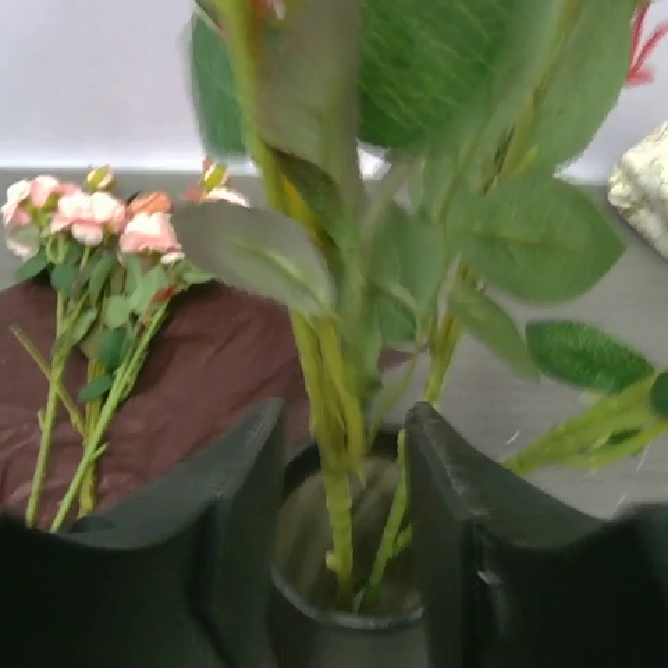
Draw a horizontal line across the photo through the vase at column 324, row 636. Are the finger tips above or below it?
above
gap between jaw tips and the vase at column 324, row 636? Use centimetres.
7.1
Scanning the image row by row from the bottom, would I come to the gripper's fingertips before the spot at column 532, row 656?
no
